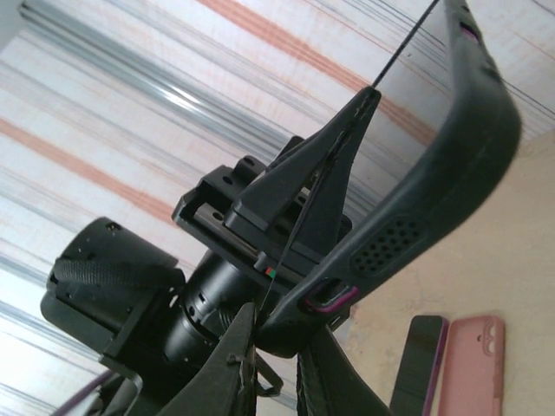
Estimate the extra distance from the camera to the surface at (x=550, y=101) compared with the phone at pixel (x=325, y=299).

The surface at (x=550, y=101) is 34 centimetres farther back.

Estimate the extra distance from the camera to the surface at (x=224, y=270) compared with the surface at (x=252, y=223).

The surface at (x=224, y=270) is 3 centimetres farther back.

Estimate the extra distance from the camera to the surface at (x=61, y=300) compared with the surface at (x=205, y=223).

The surface at (x=61, y=300) is 5 centimetres farther back.

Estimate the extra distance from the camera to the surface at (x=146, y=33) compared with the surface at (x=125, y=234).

The surface at (x=146, y=33) is 43 centimetres farther back.

